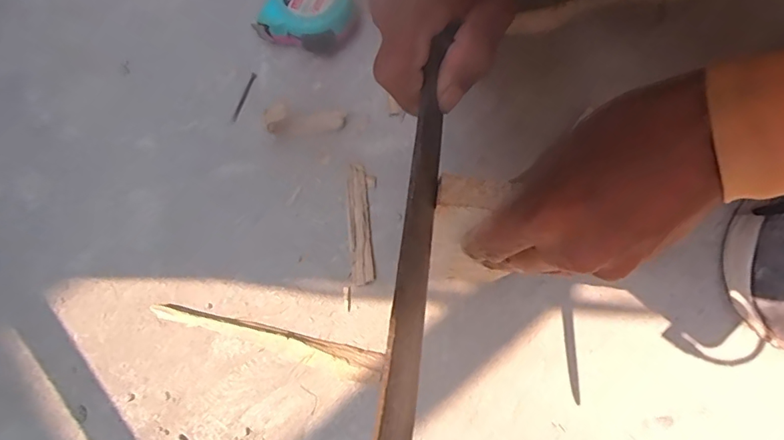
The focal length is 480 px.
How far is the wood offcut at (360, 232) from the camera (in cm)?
42.4
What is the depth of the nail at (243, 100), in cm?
45.6
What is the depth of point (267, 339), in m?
0.396
